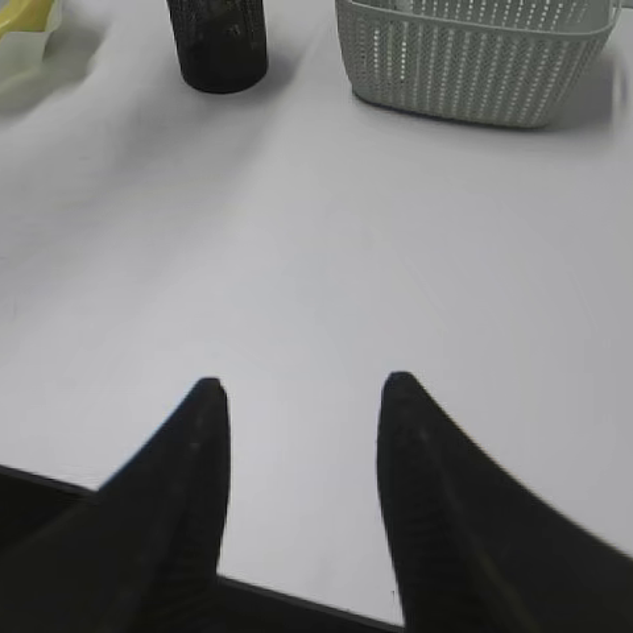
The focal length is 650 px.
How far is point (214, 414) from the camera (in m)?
0.101
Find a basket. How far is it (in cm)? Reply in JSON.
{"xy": [499, 62], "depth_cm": 44.8}
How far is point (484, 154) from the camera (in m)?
0.480
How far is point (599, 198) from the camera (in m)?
0.448
